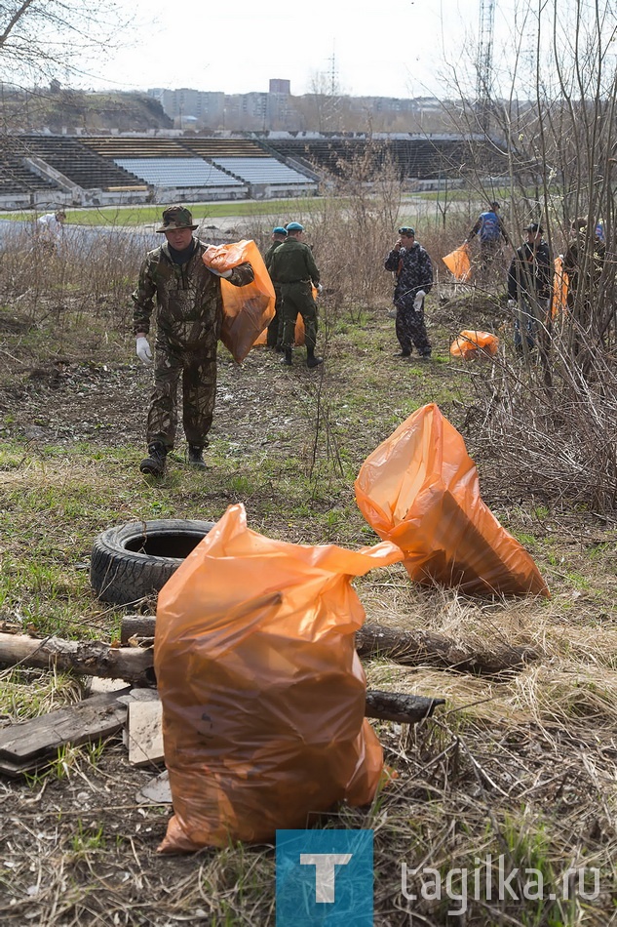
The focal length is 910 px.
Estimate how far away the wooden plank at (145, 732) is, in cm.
295.7
